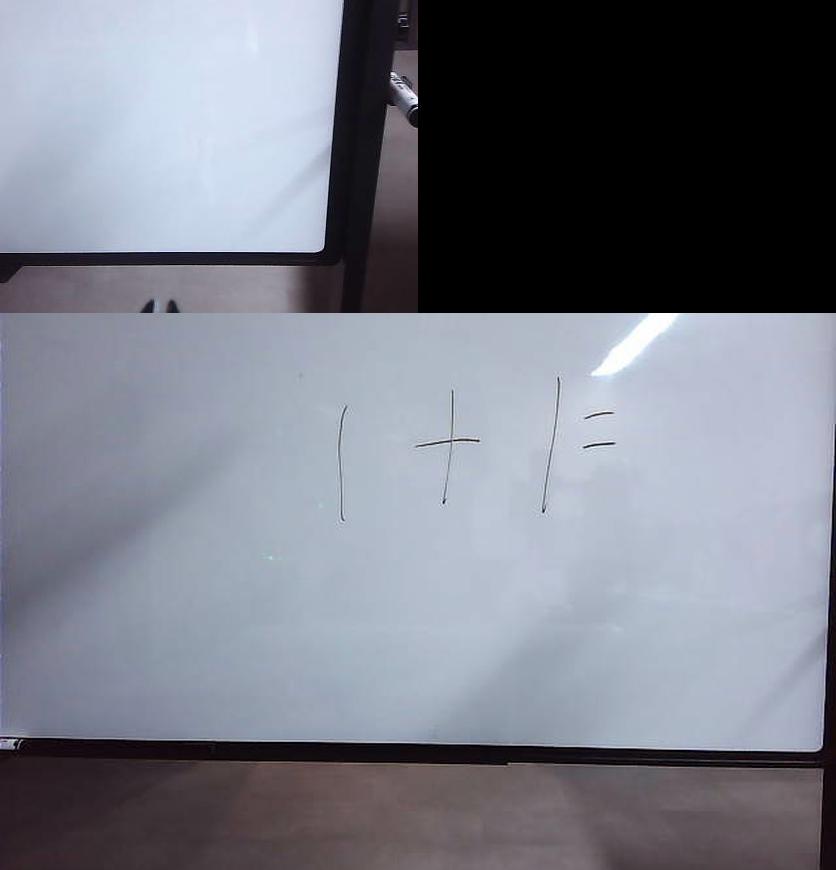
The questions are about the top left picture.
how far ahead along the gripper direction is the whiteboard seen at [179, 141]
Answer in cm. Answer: Depth-wise, along the approach, the whiteboard seen at [179, 141] lies in front of the fingers by 27.5 cm.
